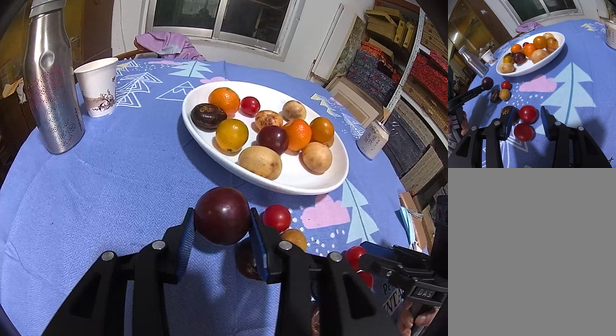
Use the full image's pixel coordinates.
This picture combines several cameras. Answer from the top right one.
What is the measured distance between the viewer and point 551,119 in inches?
3.21

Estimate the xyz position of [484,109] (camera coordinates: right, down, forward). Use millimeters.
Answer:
(-146, 78, 206)

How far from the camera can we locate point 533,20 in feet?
3.565

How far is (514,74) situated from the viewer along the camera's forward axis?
0.179 meters

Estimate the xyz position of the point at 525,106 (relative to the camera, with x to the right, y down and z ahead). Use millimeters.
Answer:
(-11, 37, 126)

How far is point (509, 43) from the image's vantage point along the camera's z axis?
0.524 m

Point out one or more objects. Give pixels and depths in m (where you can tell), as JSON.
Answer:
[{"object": "brown scaly fruit", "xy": [506, 111]}, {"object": "red cherry tomato", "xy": [528, 116], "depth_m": 0.115}]

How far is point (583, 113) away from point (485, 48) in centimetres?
188.4

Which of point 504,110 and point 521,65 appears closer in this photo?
point 504,110

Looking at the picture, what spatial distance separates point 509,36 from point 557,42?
143.5 centimetres

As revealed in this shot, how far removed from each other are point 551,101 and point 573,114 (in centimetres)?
4.7

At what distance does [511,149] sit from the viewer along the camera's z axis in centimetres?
10.7

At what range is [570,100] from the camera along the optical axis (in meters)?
0.123

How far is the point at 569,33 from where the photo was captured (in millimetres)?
267

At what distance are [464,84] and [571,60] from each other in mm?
3850

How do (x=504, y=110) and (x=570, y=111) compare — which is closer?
(x=570, y=111)

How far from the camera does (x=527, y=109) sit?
120 mm

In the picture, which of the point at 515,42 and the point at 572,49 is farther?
the point at 515,42
